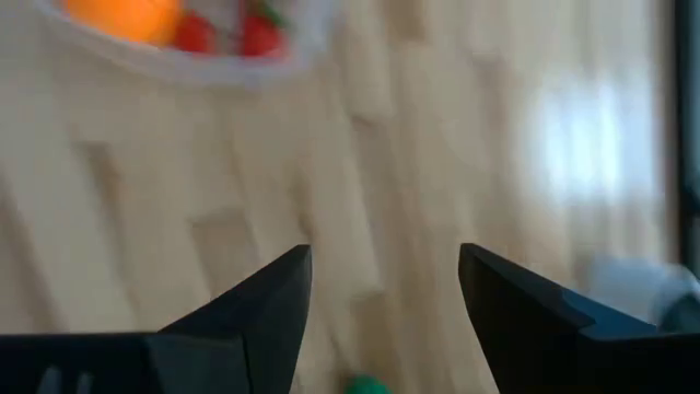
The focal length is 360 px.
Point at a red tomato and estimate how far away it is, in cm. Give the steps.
Location: (195, 34)
Edge pixels: (177, 30), (214, 36)
Apparent size = sqrt((214 - 177)^2 + (36 - 30)^2) = 37 px
Actual size ≈ 2.3 cm
Distance from the camera = focal length * actual size / apparent size = 360 * 2.3 / 37 = 22.4 cm
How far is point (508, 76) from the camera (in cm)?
33.4
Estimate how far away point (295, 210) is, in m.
0.275
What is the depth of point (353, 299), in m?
0.305
